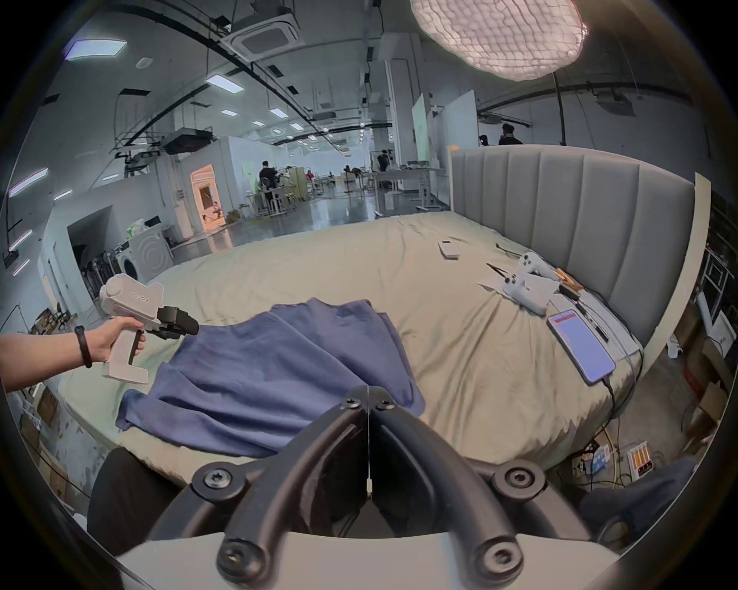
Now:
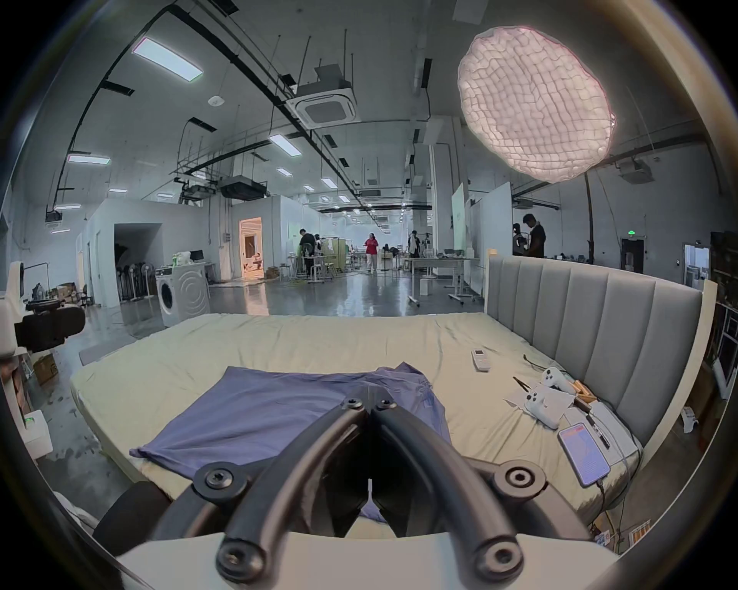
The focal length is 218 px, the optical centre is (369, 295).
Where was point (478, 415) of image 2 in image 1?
[451, 301]
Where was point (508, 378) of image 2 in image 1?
[481, 264]
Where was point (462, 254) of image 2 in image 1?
[427, 164]
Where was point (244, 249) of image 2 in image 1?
[201, 202]
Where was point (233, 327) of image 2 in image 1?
[192, 269]
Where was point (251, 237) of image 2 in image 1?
[206, 188]
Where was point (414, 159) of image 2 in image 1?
[369, 78]
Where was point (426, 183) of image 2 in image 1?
[384, 100]
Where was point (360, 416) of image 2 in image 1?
on the gripper
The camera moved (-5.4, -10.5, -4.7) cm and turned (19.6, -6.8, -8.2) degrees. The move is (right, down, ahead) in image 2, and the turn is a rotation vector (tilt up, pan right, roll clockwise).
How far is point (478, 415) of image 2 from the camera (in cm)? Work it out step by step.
Same point in image 1: (451, 301)
Lens distortion: too large to triangulate
Depth by eye: about 42.6 cm
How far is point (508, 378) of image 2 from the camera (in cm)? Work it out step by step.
Same point in image 1: (481, 264)
Lens distortion: too large to triangulate
Depth by eye: about 55.2 cm
